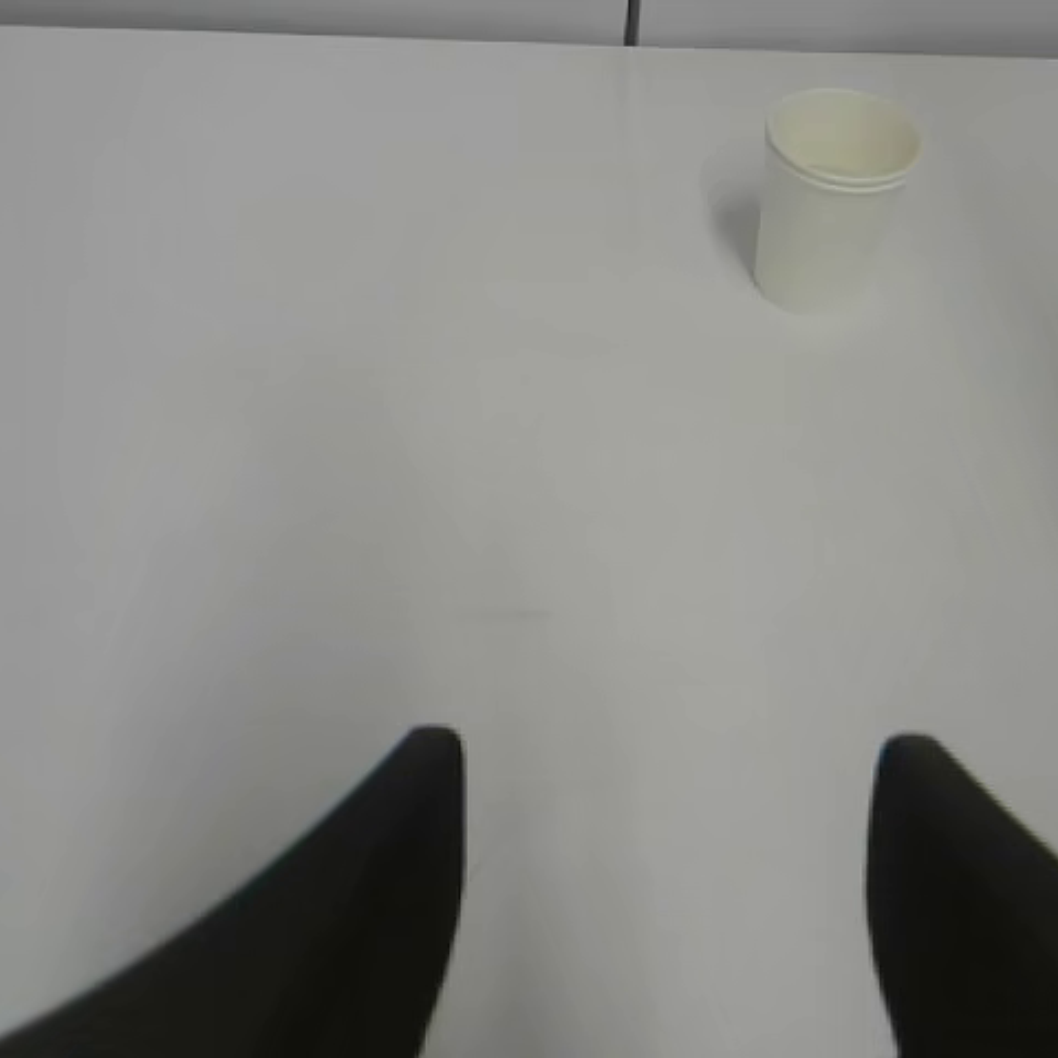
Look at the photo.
Input: To reach the cup from the image centre, should the gripper move towards or away from the image's left edge?
Output: away from
Input: To remove the cup from the shot by discarding one half, left or right, which half goes?
Output: right
